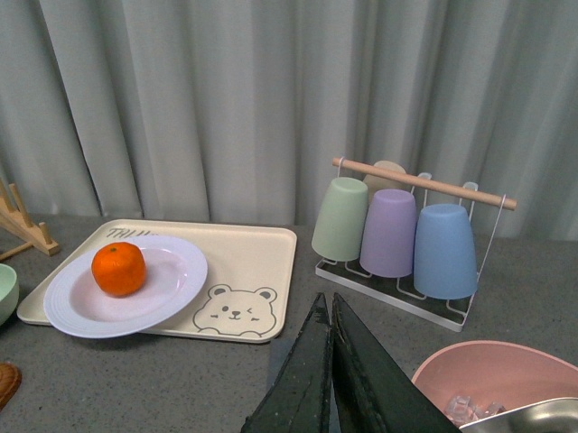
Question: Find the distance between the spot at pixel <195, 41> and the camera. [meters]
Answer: 0.579 m

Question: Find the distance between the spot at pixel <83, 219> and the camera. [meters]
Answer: 0.744 m

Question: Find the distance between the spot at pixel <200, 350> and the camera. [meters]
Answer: 0.456 m

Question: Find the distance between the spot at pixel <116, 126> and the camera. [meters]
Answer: 0.651 m

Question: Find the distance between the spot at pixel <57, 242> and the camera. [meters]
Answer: 0.673 m

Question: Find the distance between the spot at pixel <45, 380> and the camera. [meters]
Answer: 0.417 m

